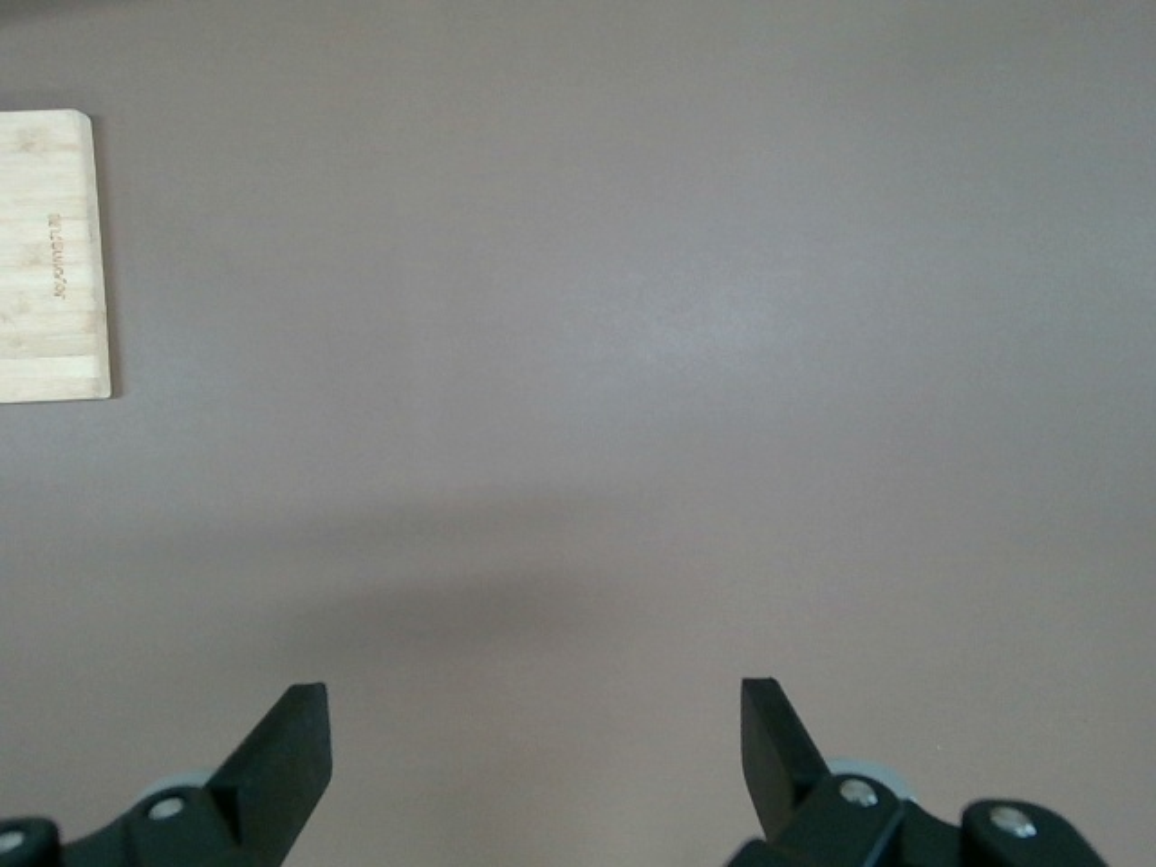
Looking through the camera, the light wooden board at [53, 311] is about 23.0 inches away.
